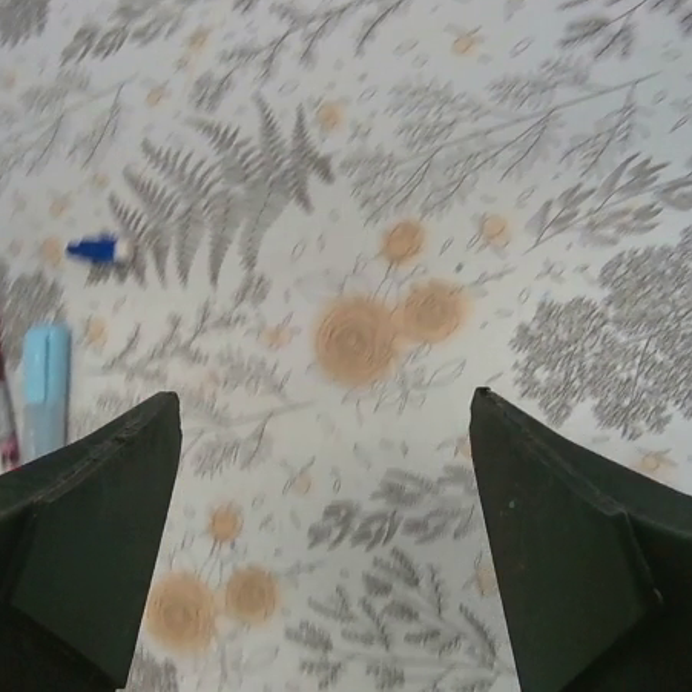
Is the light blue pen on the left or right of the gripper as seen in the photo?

Left.

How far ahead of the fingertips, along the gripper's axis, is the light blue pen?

Approximately 129 mm.

